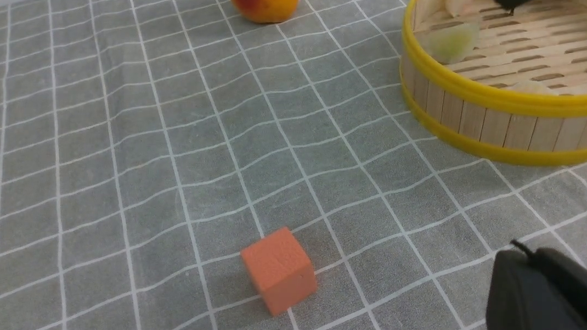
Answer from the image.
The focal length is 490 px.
**Question:** In the real world, how wide is the orange cube?
**Answer:** 3.7 cm

